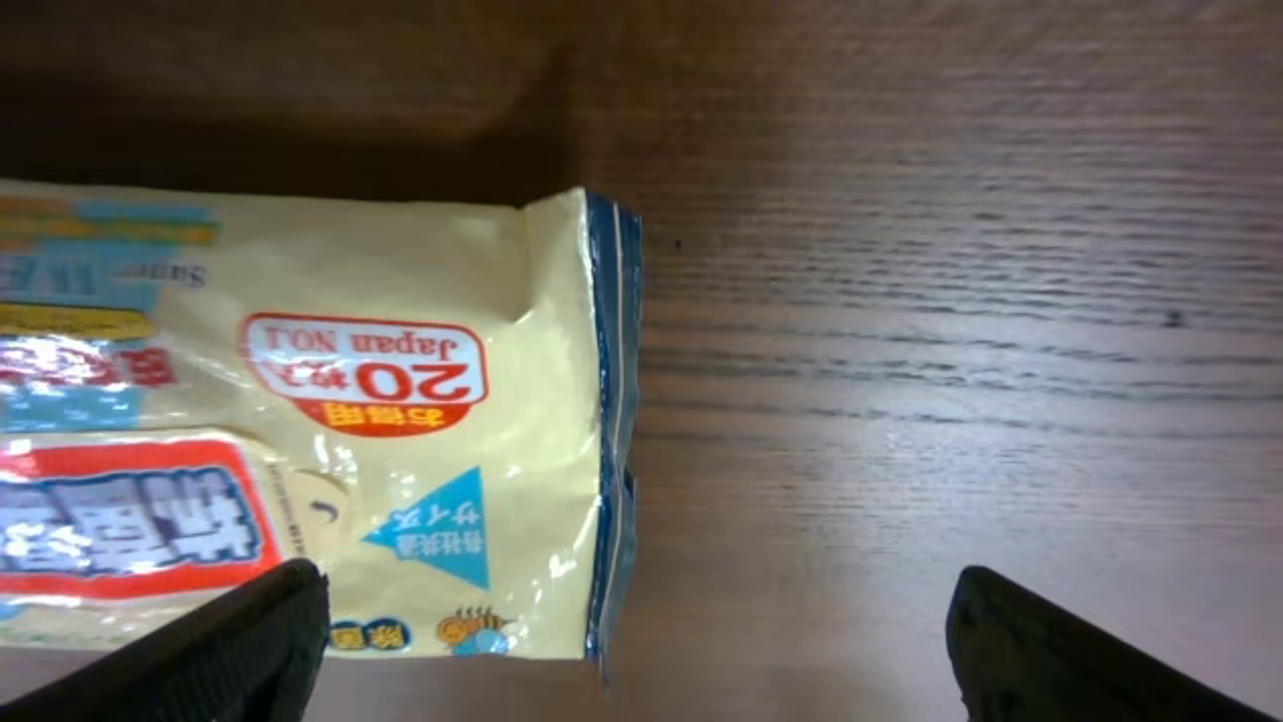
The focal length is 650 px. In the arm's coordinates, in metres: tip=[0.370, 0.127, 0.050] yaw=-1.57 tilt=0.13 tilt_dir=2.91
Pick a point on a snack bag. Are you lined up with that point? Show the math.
Snack bag: at (317, 380)
Going straight down, the gripper lands at: (644, 379)
Offset right in the picture ≈ -0.054 m
Offset up in the picture ≈ 0.019 m
Picture right, in the arm's axes = (cos(yaw), sin(yaw)) = (cos(-1.57), sin(-1.57)) = (0.001, -1.000)
Picture up, in the arm's axes = (-sin(yaw), cos(yaw)) = (1.000, 0.001)
Move = offset right × picture right + offset up × picture up = -0.054 × (0.001, -1.000) + 0.019 × (1.000, 0.001) = (0.019, 0.054) m
Target = tip + move = (0.370, 0.127) + (0.019, 0.054) = (0.389, 0.181) m
Length of the move = √(0.019² + 0.054²) = 0.057 m
Lined up (within 0.02 m)? 0.057 ≥ 0.02, so no
